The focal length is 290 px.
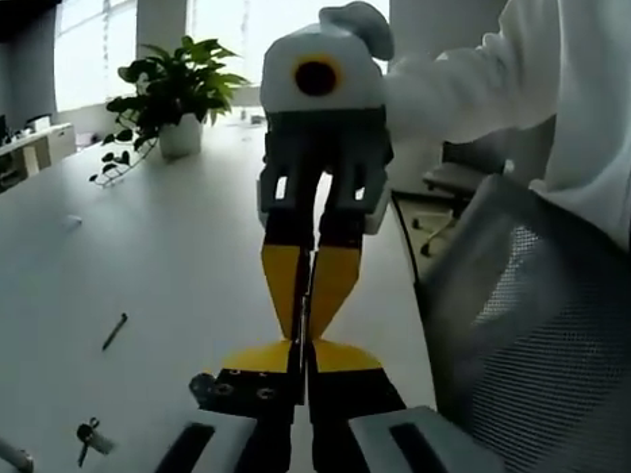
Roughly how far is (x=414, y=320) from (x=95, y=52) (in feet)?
12.914

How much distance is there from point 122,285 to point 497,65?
0.499m

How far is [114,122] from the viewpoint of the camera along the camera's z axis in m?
2.526

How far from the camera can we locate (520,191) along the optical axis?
0.232 meters

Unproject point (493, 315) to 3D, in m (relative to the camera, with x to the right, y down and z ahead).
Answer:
(0.173, 0.079, 0.232)

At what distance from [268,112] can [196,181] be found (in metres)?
0.484

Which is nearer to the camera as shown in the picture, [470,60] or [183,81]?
[470,60]

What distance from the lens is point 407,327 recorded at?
28.1 centimetres

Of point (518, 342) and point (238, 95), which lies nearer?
point (518, 342)

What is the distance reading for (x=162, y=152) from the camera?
734mm

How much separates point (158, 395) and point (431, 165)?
96.46 inches

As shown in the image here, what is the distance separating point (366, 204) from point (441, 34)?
8.139ft

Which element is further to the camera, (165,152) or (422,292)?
(165,152)

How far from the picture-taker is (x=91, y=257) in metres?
0.331

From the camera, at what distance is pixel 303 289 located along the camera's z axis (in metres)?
0.141

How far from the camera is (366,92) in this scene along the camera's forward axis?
148mm

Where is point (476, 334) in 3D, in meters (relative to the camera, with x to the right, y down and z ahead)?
(0.160, 0.099, 0.240)

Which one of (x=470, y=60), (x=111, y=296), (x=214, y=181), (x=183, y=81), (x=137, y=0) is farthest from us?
(x=137, y=0)

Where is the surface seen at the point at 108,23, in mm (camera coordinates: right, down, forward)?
(-2324, -2393, 1914)

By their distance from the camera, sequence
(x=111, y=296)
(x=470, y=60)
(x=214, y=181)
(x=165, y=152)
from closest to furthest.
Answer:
(x=470, y=60)
(x=111, y=296)
(x=214, y=181)
(x=165, y=152)

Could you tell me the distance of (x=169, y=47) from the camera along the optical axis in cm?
200.6

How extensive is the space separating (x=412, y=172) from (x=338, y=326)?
2.326m

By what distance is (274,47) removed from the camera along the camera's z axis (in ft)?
0.435
